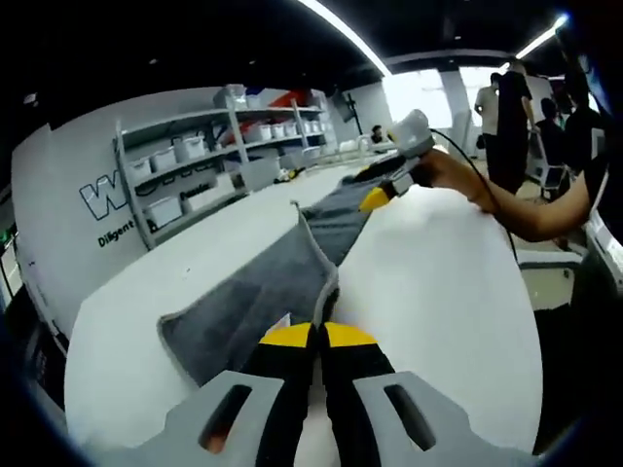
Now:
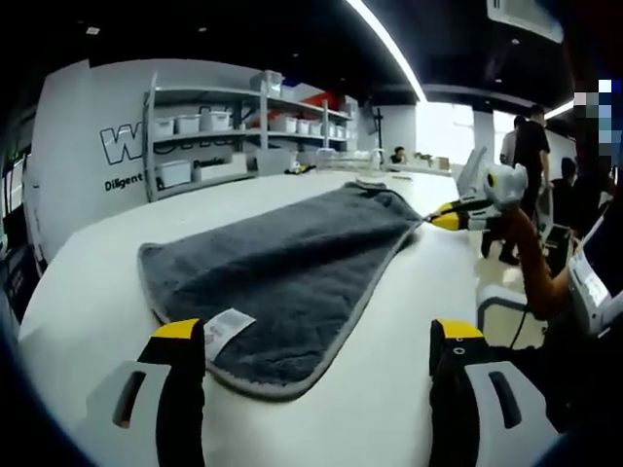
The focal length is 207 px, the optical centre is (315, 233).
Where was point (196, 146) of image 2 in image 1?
[177, 178]
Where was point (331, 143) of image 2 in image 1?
[310, 139]
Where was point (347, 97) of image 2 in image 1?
[313, 91]
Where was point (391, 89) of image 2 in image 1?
[354, 72]
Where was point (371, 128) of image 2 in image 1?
[346, 115]
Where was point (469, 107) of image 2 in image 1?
[434, 70]
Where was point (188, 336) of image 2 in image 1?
on the gripper
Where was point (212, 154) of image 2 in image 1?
[196, 181]
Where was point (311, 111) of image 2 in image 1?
[282, 113]
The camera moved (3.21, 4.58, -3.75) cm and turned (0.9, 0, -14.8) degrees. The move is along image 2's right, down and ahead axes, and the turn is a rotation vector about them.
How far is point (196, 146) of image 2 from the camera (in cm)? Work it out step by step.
In image 1: (177, 178)
Lens distortion: too large to triangulate
Estimated depth ≈ 228.4 cm
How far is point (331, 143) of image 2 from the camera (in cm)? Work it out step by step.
In image 1: (310, 139)
Lens distortion: too large to triangulate
Estimated depth ≈ 441.9 cm
